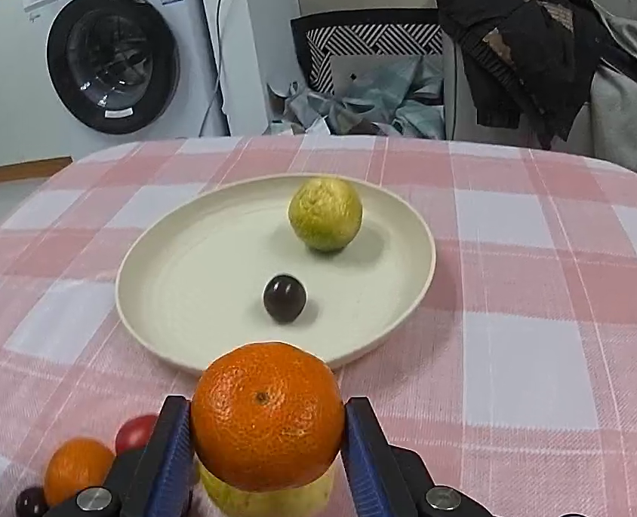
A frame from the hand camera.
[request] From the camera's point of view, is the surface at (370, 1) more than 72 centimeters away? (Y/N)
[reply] Y
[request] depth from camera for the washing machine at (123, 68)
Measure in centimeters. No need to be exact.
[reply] 131 centimeters, roughly.
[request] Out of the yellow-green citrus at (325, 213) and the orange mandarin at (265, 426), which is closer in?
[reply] That's the orange mandarin.
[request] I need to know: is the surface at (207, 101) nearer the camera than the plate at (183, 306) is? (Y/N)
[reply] N
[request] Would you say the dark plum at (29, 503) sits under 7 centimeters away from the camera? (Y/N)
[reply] N
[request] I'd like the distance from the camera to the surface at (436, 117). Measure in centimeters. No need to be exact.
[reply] Maybe 140 centimeters.
